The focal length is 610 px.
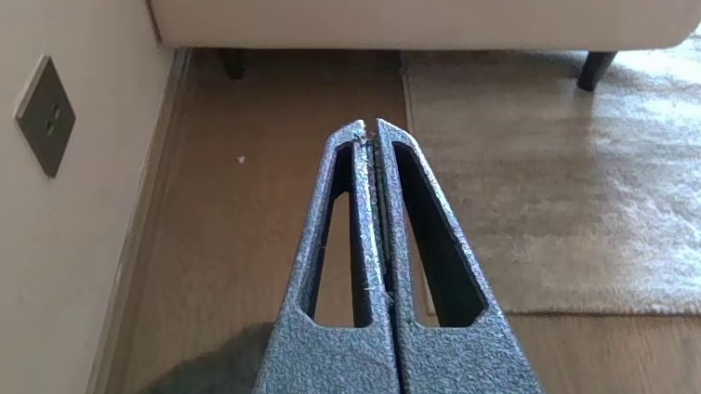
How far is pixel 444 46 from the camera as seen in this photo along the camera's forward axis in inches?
37.98

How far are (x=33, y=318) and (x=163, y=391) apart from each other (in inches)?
10.35

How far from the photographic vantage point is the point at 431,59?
1160mm

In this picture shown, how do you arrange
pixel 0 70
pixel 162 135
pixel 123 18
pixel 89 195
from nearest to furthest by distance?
1. pixel 0 70
2. pixel 89 195
3. pixel 123 18
4. pixel 162 135

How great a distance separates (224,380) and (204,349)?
0.169 feet

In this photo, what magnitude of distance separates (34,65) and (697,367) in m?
0.866

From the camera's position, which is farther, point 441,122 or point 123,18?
point 441,122

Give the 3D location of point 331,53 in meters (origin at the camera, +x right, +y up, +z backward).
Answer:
(-0.039, 0.279, -1.170)

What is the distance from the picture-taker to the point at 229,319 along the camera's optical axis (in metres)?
0.827

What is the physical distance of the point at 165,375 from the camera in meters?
0.774

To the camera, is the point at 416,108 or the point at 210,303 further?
the point at 416,108

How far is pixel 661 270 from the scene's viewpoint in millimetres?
902

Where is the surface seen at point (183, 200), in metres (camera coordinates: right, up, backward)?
(-0.266, -0.006, -0.948)

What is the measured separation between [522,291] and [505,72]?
0.462m

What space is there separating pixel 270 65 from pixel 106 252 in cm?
54.2

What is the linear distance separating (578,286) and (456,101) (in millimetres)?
390

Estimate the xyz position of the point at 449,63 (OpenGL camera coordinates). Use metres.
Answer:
(0.185, 0.253, -1.155)

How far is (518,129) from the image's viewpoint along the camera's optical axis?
1.058m

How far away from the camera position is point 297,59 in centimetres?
115.5

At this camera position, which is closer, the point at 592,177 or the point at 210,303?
the point at 210,303

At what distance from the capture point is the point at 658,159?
3.392 feet

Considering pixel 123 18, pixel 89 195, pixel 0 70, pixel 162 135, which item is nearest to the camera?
pixel 0 70

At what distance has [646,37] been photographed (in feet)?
3.158
